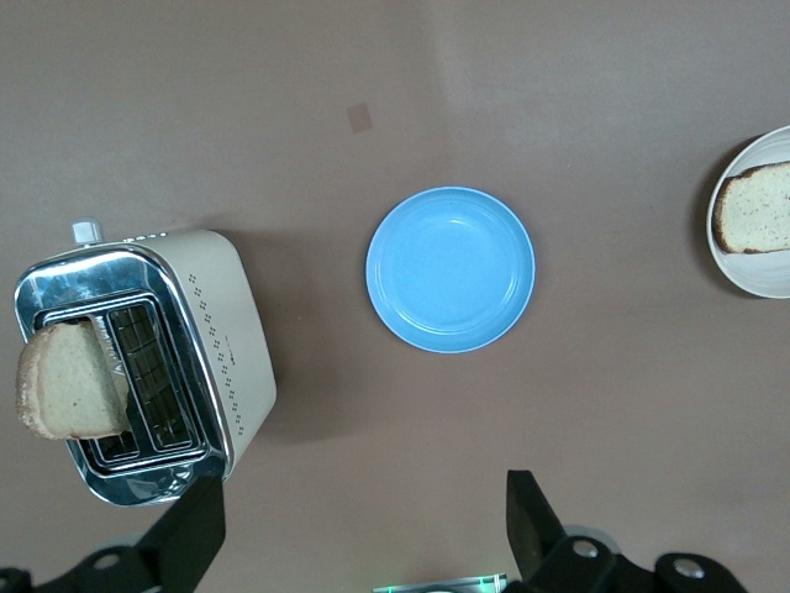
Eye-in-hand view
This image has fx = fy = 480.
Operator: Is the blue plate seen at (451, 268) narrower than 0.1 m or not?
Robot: no
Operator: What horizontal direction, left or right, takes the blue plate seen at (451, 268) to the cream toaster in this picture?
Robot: left
